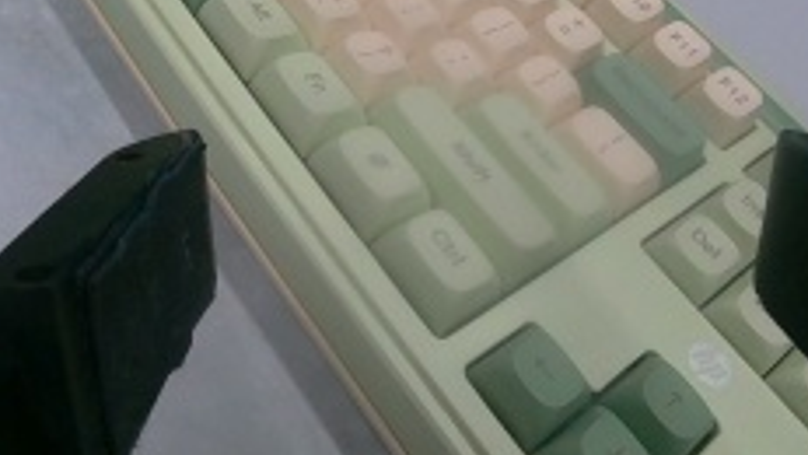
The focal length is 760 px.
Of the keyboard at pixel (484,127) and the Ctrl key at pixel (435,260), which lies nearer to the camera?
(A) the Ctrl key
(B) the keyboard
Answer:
A
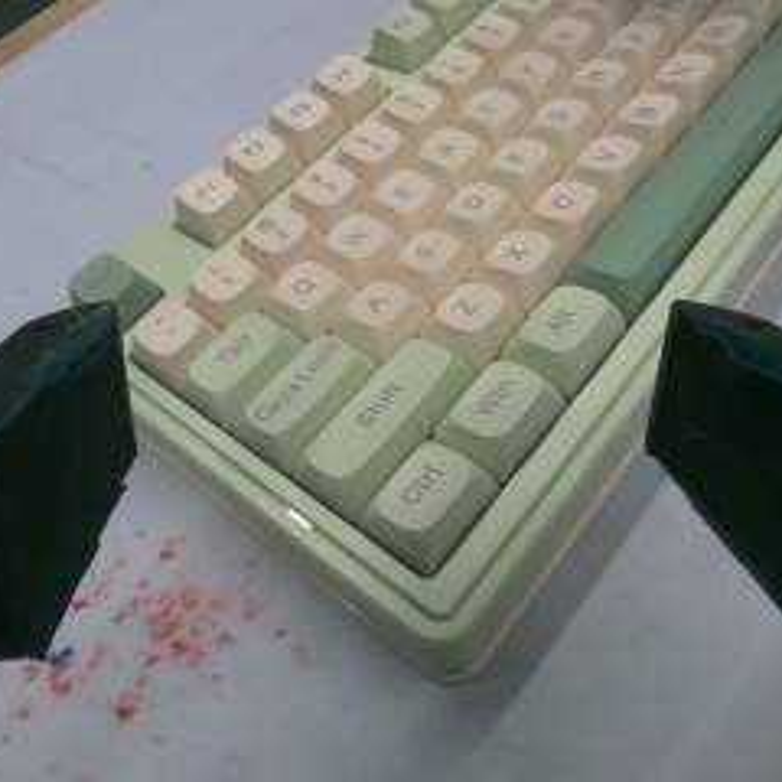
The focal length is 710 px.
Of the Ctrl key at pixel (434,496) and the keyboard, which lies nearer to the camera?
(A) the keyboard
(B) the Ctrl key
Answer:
B
